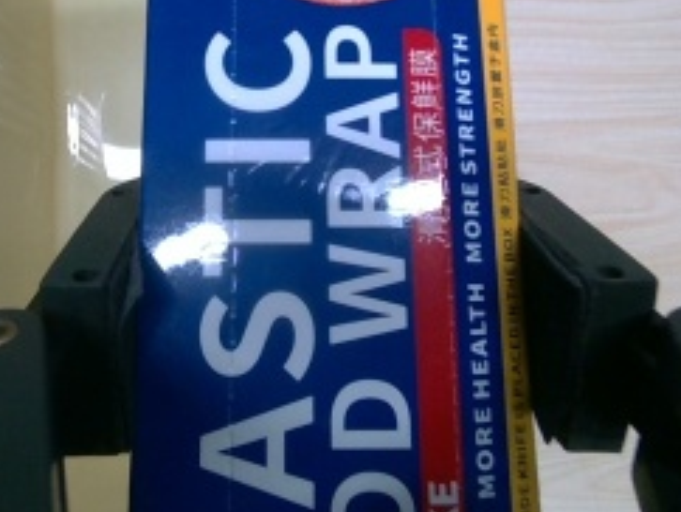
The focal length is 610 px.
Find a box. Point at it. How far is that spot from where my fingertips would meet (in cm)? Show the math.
Where the fingertips would meet: pixel (314, 220), depth ≈ 11.4 cm
Box: pixel (333, 403), depth ≈ 8.0 cm
Forward = object depth - fingertip depth = 8.0 - 11.4 = -3.4 cm
Right of the fingertips ≈ 0.0 cm
Down from the fingertips ≈ 2.2 cm
Straight-line distance = √(forward² + right² + down²) = √((-3.4)² + 0.0² + 2.2²) = 4.0 cm
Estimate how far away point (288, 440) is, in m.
0.079
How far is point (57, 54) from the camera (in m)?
0.345
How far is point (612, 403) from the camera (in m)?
0.076
